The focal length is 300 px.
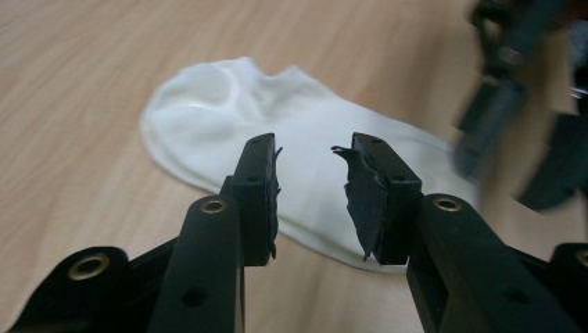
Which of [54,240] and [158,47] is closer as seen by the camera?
[54,240]

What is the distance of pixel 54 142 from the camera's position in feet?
0.592

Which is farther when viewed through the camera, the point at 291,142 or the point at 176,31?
the point at 176,31

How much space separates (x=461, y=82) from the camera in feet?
0.650

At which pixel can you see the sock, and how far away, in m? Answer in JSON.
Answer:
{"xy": [229, 104], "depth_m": 0.193}

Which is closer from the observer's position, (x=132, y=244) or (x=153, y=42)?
(x=132, y=244)

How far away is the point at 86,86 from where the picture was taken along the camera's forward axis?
0.673 feet

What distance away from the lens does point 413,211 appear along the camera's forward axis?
2.70 inches

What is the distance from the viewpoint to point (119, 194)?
16.1cm

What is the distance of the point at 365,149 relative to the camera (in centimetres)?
8.4

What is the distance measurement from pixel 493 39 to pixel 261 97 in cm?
12.6

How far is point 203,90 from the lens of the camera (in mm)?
197

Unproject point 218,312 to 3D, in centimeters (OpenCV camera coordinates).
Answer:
(-1.1, 2.2, 4.5)

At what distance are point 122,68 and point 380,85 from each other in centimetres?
18.1

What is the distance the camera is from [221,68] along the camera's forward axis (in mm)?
203

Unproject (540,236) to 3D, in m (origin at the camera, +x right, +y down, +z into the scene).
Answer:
(0.118, 0.033, 0.143)

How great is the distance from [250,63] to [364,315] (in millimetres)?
170

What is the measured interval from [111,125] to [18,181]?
0.056 metres
